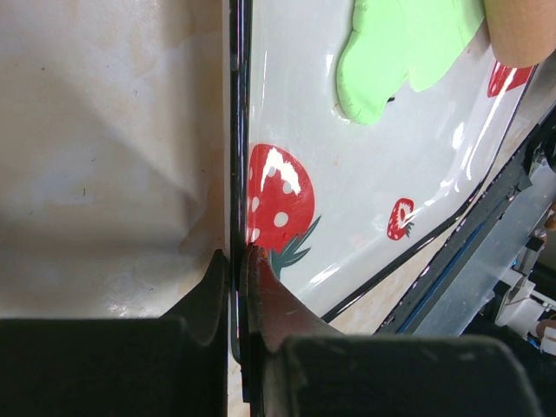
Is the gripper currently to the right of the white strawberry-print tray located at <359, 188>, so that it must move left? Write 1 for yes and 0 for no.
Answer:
0
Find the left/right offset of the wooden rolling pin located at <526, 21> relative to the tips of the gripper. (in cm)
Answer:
right 14.1 cm
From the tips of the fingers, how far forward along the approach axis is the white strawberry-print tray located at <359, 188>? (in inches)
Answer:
2.3 in
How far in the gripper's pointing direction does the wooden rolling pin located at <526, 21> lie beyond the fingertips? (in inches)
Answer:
4.3 in
